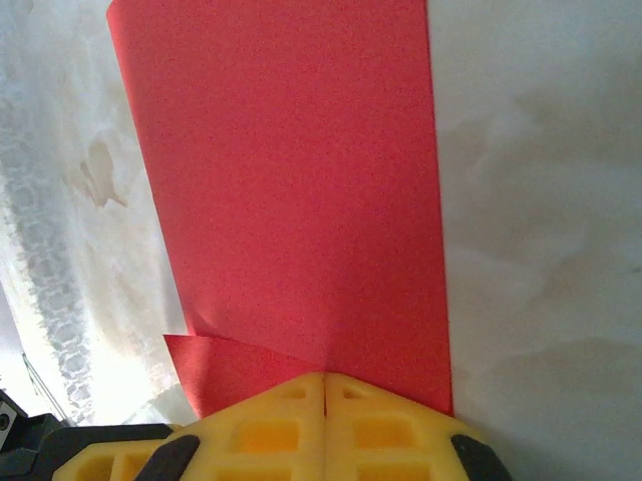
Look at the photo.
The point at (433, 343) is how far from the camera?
Approx. 7.0 centimeters.
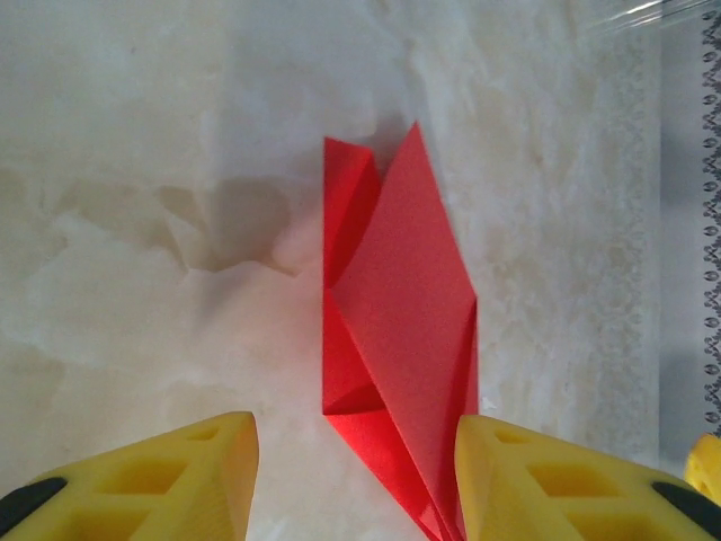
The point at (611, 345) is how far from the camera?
Approx. 38.4 centimeters.
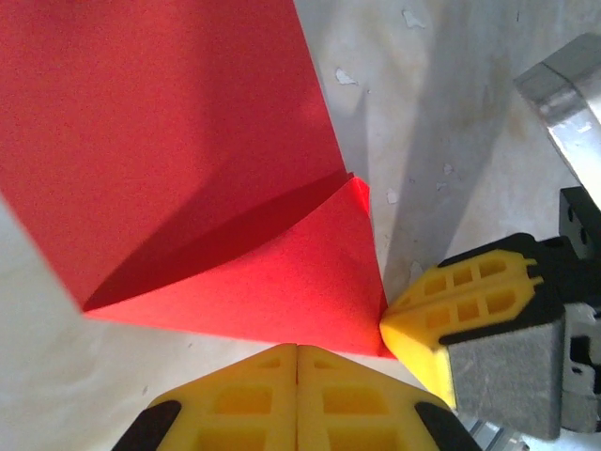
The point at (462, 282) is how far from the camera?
Approx. 15.3 centimeters.
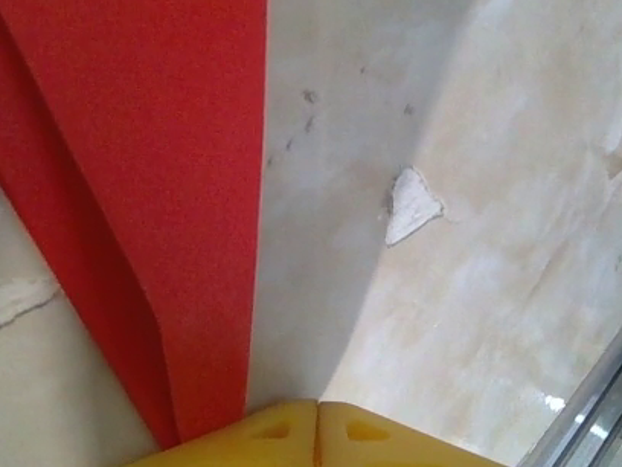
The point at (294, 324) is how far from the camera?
Approx. 9.0 centimeters.
